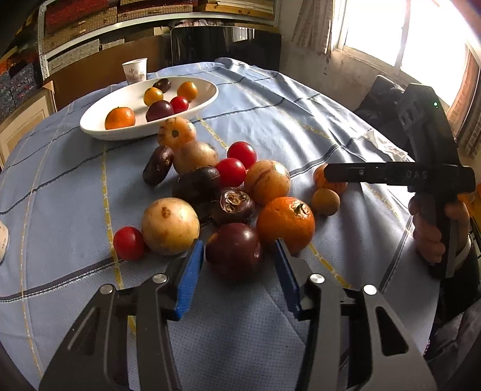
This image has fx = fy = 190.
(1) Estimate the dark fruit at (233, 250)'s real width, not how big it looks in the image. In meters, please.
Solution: 0.036m
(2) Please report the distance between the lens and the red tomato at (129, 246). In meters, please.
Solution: 0.118m
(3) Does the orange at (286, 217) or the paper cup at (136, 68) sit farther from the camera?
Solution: the paper cup
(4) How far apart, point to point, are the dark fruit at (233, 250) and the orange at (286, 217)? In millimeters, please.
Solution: 45mm
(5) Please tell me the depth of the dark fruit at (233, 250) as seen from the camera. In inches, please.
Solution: 4.2in
